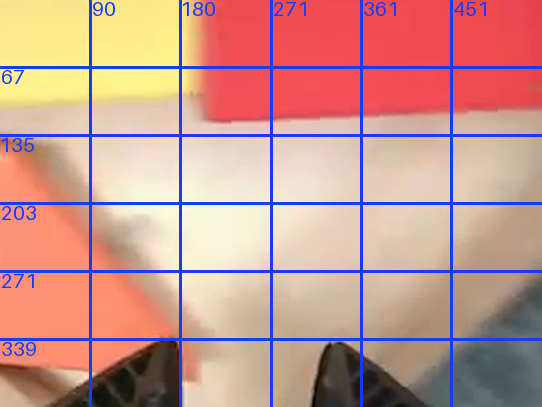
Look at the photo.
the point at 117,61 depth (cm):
12.7
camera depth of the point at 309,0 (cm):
12.7
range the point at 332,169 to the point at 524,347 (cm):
5.1
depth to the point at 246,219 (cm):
14.1
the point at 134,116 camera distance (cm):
13.3
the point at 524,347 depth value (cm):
15.6
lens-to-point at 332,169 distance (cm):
14.0
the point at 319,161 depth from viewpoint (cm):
14.0
